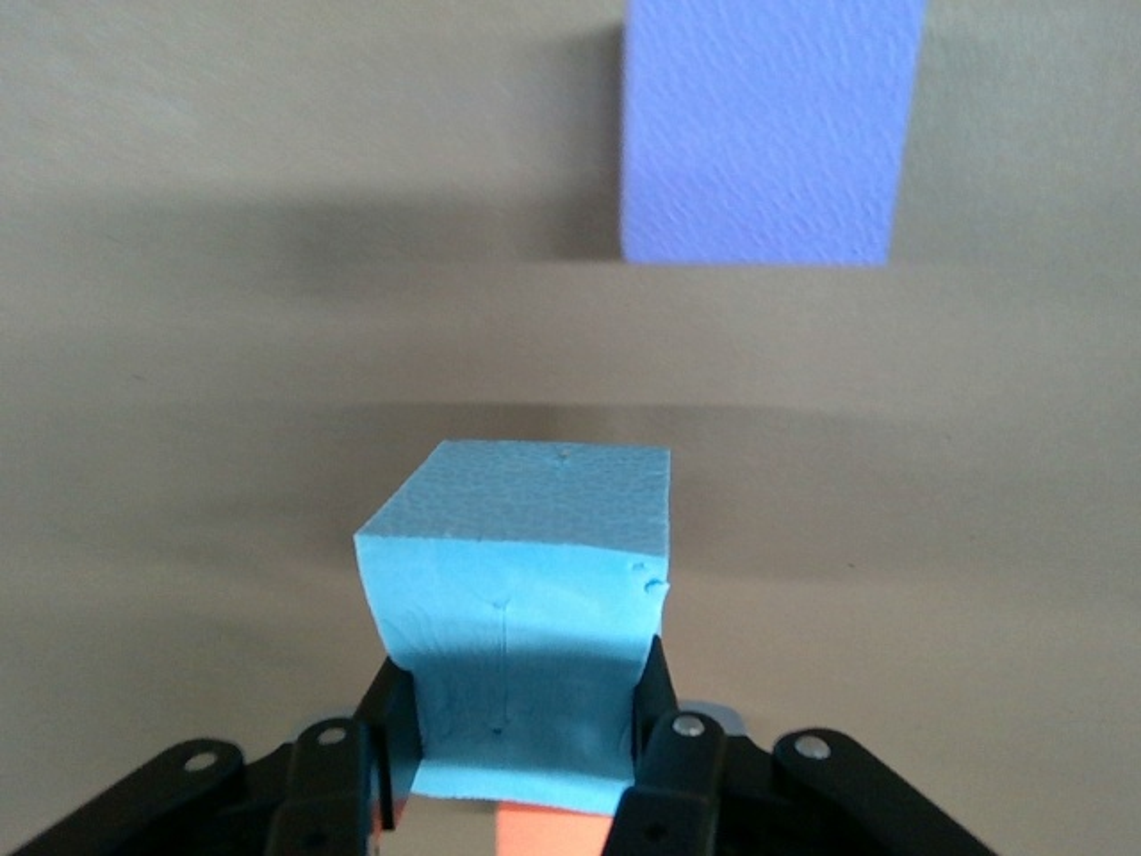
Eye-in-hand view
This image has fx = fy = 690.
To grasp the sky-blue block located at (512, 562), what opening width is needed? 5.5 centimetres.
